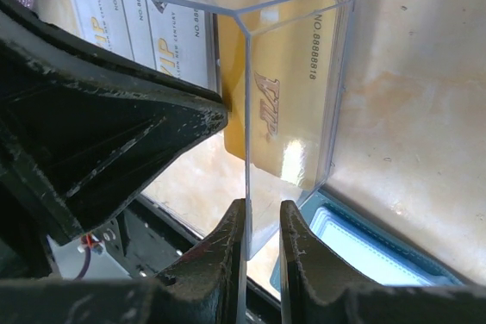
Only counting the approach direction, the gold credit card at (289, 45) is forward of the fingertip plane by 0.042 m.
